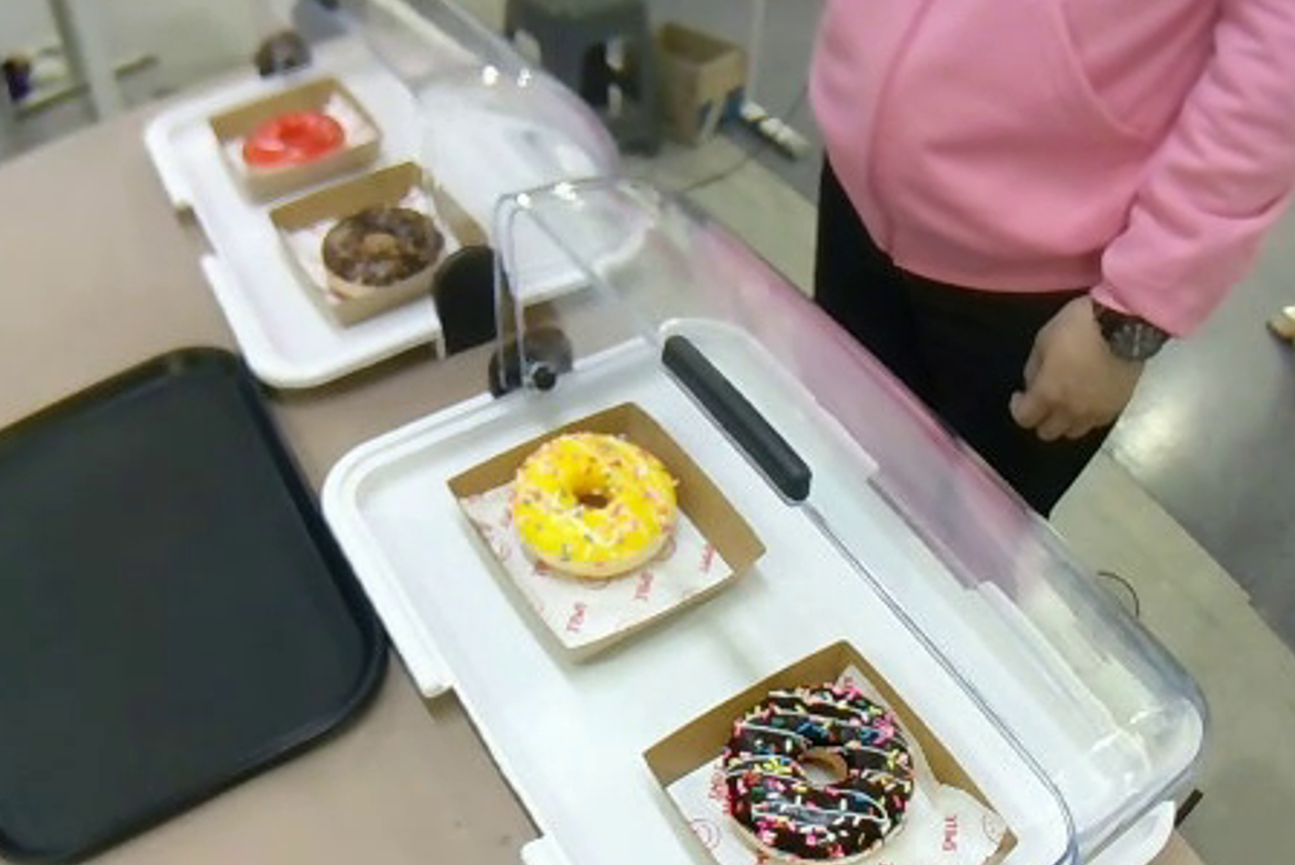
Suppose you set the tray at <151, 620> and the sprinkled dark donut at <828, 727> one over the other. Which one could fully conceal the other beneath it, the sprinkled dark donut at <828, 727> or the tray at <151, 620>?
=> The tray
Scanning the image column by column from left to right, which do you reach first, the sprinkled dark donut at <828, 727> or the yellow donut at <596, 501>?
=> The yellow donut
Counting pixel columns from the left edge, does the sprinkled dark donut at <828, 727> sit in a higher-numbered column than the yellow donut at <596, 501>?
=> Yes
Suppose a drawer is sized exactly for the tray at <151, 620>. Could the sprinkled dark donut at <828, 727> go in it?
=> Yes
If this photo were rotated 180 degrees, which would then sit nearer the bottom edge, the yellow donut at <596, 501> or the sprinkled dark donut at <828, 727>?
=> The yellow donut
